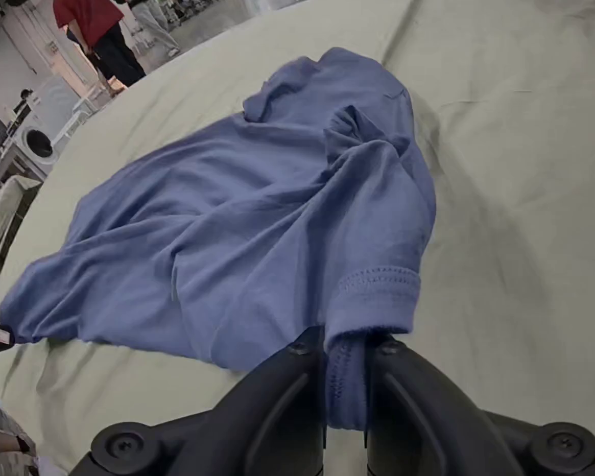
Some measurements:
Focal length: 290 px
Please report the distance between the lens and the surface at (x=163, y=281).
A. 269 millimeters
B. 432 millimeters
A
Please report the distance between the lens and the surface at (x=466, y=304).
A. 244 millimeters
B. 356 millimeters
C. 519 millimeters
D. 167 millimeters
D
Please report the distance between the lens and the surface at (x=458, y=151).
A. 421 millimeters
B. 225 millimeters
B
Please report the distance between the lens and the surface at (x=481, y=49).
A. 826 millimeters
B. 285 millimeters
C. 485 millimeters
B
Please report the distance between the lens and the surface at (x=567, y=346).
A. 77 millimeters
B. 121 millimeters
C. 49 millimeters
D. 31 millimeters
B
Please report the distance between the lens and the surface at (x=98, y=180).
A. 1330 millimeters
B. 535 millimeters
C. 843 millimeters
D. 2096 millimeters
B
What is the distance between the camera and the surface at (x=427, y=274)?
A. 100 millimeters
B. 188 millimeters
B
